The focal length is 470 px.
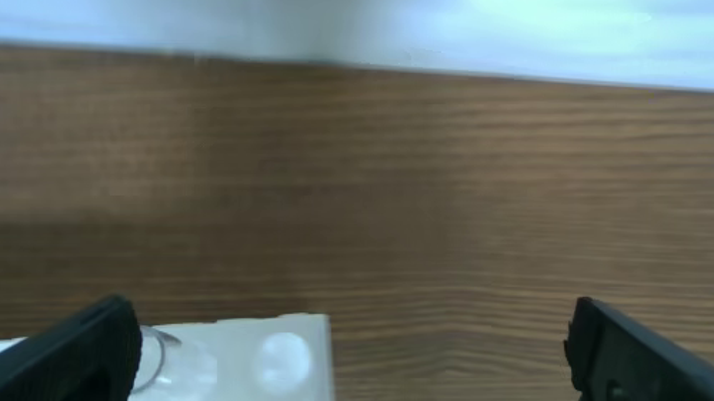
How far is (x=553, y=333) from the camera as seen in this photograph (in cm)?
26.5

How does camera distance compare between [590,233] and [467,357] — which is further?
[590,233]

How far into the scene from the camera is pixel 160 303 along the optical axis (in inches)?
9.42

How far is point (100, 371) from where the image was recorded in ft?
0.285

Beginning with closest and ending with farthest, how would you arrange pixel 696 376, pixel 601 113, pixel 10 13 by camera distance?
pixel 696 376 < pixel 10 13 < pixel 601 113

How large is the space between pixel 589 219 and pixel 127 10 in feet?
0.956

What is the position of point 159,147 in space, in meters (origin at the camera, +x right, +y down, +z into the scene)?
(-0.111, -0.030, 0.260)

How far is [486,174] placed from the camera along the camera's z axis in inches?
11.21

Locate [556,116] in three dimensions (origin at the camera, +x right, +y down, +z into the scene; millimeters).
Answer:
(129, -55, 303)

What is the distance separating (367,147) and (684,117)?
0.222 m

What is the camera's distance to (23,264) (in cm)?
23.6

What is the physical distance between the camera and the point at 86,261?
0.239m

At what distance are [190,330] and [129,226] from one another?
11.5cm

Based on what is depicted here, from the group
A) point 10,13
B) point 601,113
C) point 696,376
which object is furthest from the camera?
point 601,113

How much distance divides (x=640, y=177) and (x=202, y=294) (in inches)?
10.84

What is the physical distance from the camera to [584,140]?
301 millimetres

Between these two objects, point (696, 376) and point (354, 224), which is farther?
point (354, 224)

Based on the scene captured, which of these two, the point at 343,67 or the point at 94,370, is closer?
the point at 94,370

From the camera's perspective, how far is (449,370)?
0.828 feet

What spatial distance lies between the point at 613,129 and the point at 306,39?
207mm

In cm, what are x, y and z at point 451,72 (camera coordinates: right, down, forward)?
(6.1, -8.3, 30.0)

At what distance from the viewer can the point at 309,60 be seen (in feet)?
0.947

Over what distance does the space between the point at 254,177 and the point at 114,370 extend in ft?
0.583
